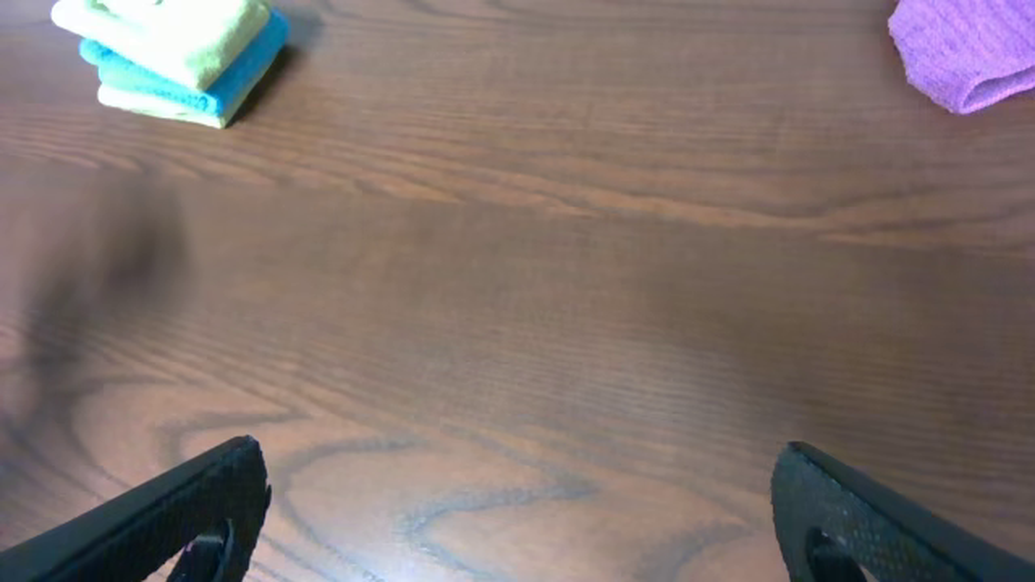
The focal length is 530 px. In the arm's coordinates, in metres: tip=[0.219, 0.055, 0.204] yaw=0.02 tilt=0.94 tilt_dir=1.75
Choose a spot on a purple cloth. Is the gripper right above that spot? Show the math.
Purple cloth: at (964, 39)
Going straight down, the gripper lands at: (601, 542)
Error right in the image ≈ 0.262 m
Error up in the image ≈ 0.294 m
Image right, in the arm's axes = (cos(yaw), sin(yaw)) = (cos(0.02), sin(0.02)) = (1.000, 0.020)
Image up, in the arm's axes = (-sin(yaw), cos(yaw)) = (-0.020, 1.000)
Move = error right × image right + error up × image up = 0.262 × (1.000, 0.020) + 0.294 × (-0.020, 1.000) = (0.256, 0.299) m
New position = tip + move = (0.219, 0.055) + (0.256, 0.299) = (0.475, 0.354) m
Length of the move = √(0.256² + 0.299²) = 0.394 m
Lined up (within 0.02 m)? 0.394 ≥ 0.02, so no
